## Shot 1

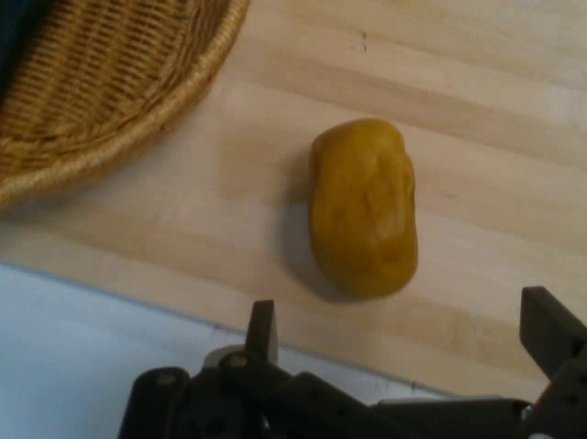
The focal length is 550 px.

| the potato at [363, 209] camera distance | 24.7 cm |
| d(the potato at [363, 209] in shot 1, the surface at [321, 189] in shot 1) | 2.3 cm |
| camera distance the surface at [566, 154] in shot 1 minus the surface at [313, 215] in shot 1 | 5.0 cm |
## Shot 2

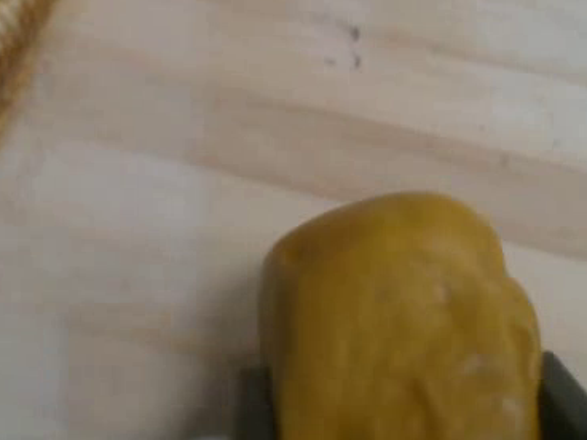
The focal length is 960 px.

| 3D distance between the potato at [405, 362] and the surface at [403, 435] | 1.2 cm |
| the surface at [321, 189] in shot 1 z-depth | 25.7 cm |
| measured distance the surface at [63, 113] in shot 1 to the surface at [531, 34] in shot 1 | 26.5 cm |
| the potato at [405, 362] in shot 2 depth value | 15.4 cm |
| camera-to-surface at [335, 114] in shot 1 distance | 30.9 cm |
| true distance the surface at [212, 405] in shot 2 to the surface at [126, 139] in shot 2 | 6.6 cm |
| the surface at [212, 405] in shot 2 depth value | 20.4 cm |
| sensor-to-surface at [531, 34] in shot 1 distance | 32.4 cm |
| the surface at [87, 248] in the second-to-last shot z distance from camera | 28.8 cm |
